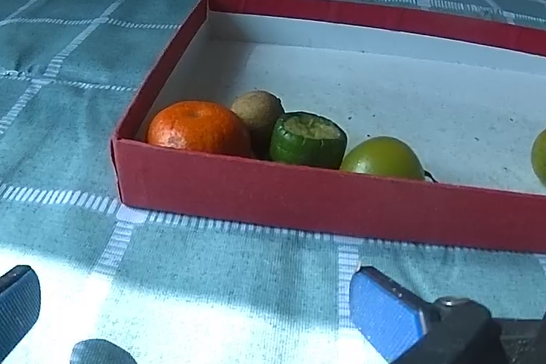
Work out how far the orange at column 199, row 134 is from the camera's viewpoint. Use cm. Around 20.6 cm.
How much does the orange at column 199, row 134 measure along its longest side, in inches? I'd put the orange at column 199, row 134 at 1.6 in.
